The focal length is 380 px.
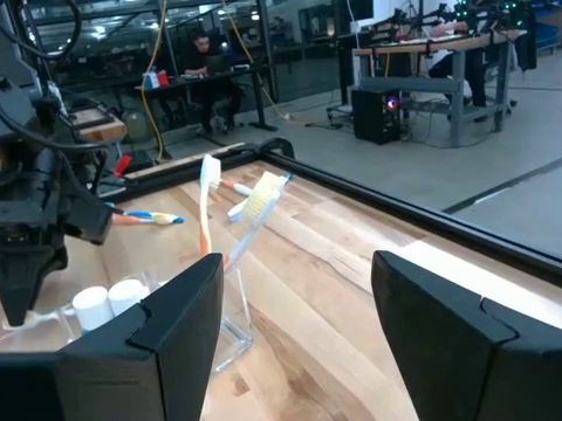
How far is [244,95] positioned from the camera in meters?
4.74

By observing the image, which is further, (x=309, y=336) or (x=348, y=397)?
(x=309, y=336)

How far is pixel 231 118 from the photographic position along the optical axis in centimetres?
468.0

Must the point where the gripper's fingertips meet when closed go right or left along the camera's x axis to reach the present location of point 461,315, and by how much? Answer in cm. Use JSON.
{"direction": "right", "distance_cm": 2.7}

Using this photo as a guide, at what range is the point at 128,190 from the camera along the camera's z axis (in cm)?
70.8

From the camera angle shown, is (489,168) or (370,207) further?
(489,168)

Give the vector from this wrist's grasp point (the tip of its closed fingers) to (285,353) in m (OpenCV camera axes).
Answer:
(-0.004, 0.099, 0.202)

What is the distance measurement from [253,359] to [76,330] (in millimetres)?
195

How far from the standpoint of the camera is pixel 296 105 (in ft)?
17.30

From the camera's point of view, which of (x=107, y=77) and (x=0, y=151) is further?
(x=107, y=77)

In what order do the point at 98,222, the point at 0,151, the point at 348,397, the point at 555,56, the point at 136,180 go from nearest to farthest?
the point at 348,397
the point at 0,151
the point at 98,222
the point at 136,180
the point at 555,56

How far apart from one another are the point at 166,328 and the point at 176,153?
4.47m

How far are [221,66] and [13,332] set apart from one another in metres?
4.41

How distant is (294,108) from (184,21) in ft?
5.92

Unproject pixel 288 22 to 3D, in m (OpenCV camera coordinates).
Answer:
(0.090, -2.261, 4.559)

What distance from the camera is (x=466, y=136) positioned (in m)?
3.48

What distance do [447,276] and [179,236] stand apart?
1.138ft

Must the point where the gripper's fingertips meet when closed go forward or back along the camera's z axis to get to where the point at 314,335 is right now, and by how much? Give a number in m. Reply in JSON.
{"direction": "forward", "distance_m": 0.217}

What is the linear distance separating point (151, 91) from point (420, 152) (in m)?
2.92

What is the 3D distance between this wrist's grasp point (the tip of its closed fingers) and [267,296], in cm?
28.3

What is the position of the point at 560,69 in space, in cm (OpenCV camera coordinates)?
(365.9, -184.9, 505.2)

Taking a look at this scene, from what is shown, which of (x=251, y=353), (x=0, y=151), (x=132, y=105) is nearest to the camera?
(x=251, y=353)

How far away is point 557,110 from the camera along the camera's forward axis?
12.280ft

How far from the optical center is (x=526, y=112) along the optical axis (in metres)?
3.87

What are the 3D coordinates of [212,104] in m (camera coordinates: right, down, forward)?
(-0.825, -1.272, 4.543)

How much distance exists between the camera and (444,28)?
10.750ft

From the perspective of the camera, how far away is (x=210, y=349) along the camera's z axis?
90mm
